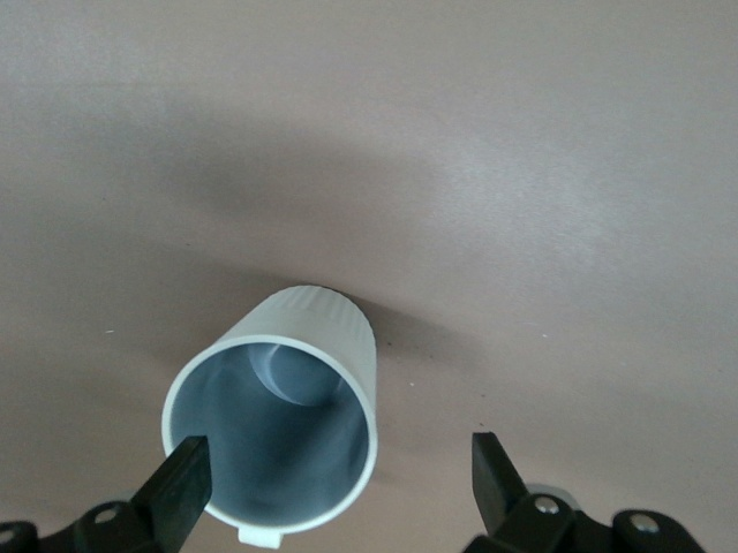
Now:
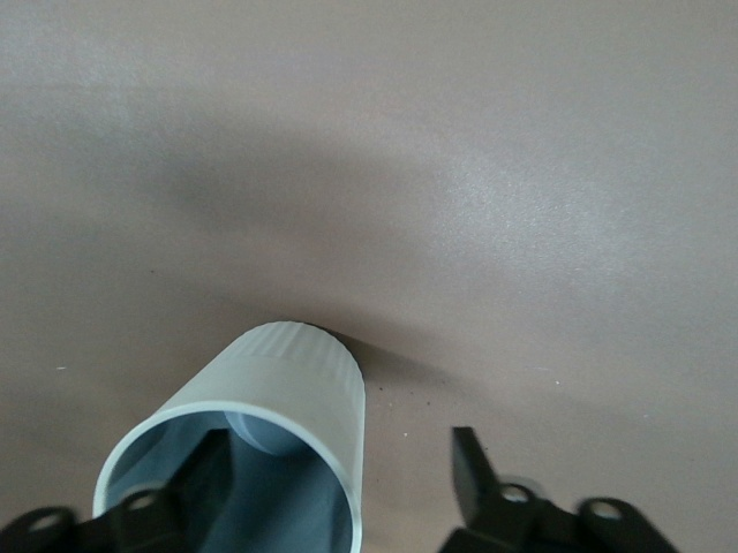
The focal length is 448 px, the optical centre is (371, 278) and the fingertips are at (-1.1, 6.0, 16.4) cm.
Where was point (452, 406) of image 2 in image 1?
[453, 359]
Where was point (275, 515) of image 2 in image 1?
[300, 447]
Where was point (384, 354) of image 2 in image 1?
[392, 312]
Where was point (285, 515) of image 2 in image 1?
[308, 446]
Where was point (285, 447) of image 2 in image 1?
[307, 397]
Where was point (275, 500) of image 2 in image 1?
[299, 436]
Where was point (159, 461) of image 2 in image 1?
[203, 406]
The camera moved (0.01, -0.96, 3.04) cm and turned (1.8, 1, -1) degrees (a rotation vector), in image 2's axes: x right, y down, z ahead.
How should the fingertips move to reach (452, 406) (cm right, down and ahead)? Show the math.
Same point in image 1: (453, 359)
Lens distortion: small
With the camera's turn undone = (453, 359) rotated by (-1.8, -1, 1) degrees = (444, 375)
Shift in y = 375 - 406 = -31 px
Pixels from centre = 375 - 278 = 97 px
Depth = (focal length * move down - pixels from centre * move ahead) / shift = (448 * (-0.96) - 97 * 3.04) / (-31) = (-430.08 - 294.88) / (-31) = -724.96 / (-31) = 23.4 cm
Right of the camera = (x - centre x) * depth / focal length = (452 - 371) * 23.4 / 448 = 4.2 cm
Down from the camera = (y - centre y) * depth / focal length = (406 - 278) * 23.4 / 448 = 6.7 cm
From the fingertips = (right, down, depth) - fingertips = (4.2, 6.7, 23.4) - (-1.1, 6.0, 16.4) = (5.3, 0.7, 7.0) cm
Between the fingers? no
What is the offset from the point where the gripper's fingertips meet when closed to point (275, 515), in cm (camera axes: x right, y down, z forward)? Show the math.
Same point in image 1: (300, 447)
Lens distortion: small
With the camera's turn undone = (300, 447) rotated by (-1.8, -1, 1) degrees = (288, 462)
Shift in y = 462 - 515 = -53 px
Pixels from centre = 462 - 278 = 184 px
Depth = (focal length * move down - pixels from centre * move ahead) / shift = (448 * (-0.96) - 184 * 3.04) / (-53) = (-430.08 - 559.36) / (-53) = -989.44 / (-53) = 18.7 cm
Right of the camera = (x - centre x) * depth / focal length = (275 - 371) * 18.7 / 448 = -4.0 cm
Down from the camera = (y - centre y) * depth / focal length = (515 - 278) * 18.7 / 448 = 9.9 cm
From the fingertips = (right, down, depth) - fingertips = (-4.0, 9.9, 18.7) - (-1.1, 6.0, 16.4) = (-2.9, 3.9, 2.3) cm
Between the fingers? no
